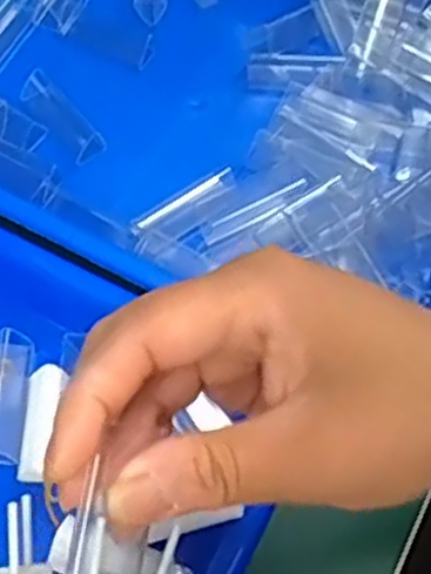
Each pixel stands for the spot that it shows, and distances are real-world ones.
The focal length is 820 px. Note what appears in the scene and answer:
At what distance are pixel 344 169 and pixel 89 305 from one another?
0.140 meters

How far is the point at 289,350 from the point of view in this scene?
210 mm

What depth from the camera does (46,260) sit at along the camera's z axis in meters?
0.363

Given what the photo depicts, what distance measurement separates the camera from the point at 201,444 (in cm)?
20.8

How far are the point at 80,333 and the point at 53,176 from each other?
88 mm

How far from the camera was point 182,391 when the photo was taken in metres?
0.242

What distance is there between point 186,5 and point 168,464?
33.7cm

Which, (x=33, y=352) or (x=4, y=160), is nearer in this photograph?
(x=33, y=352)

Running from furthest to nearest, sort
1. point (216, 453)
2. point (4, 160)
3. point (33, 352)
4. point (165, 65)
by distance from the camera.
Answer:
point (165, 65) → point (4, 160) → point (33, 352) → point (216, 453)

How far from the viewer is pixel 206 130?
16.92 inches

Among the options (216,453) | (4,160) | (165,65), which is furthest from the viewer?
(165,65)

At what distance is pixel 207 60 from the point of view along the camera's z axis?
0.453 m

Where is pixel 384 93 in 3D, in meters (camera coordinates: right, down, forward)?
(0.086, -0.099, 0.430)

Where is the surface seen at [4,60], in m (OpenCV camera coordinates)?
(-0.115, -0.123, 0.435)

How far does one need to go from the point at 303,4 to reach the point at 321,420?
1.006ft

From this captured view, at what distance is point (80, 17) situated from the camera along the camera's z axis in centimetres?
45.5

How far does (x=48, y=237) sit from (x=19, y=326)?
0.042 m

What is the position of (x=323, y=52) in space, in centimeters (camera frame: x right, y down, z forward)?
(5.9, -13.0, 46.0)

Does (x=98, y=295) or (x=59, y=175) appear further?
(x=59, y=175)

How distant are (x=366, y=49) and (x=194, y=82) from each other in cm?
9.1

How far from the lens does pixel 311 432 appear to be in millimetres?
209

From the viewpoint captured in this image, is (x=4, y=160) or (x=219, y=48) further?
(x=219, y=48)

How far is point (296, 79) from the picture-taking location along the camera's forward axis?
1.428 feet
